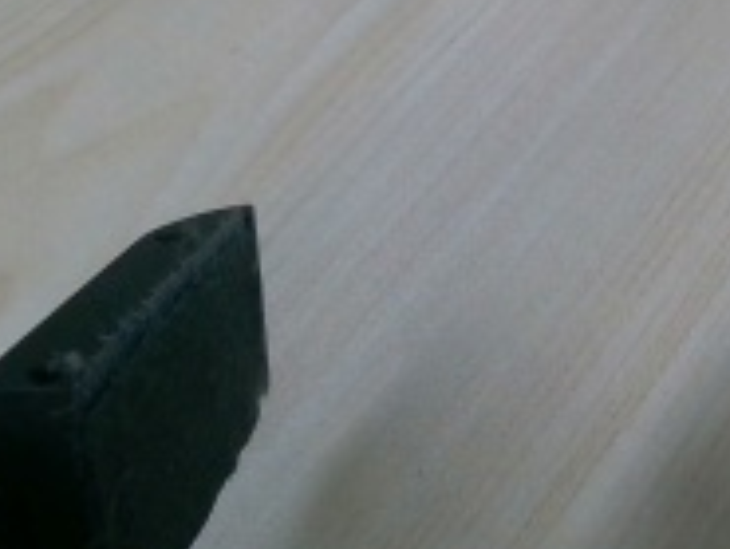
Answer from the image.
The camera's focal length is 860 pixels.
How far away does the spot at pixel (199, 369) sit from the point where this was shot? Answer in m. Estimated at 0.084 meters.
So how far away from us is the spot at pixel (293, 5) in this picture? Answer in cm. Close to 16.1 centimeters.
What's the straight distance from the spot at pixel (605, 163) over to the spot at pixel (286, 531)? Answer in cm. About 7.5 centimeters.
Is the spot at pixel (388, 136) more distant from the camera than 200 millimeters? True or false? false
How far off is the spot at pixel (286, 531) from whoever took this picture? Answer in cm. Its depth is about 12.4 centimeters.
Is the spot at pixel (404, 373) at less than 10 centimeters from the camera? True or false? false
